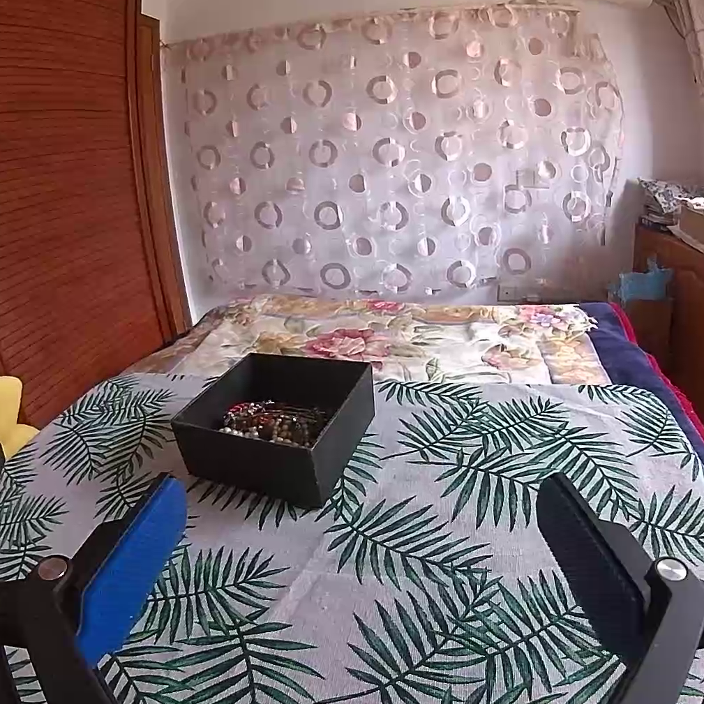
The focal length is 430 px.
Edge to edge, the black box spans 15.5 cm.
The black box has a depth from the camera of 28.7 cm.
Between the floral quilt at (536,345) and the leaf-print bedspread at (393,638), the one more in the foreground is the leaf-print bedspread.
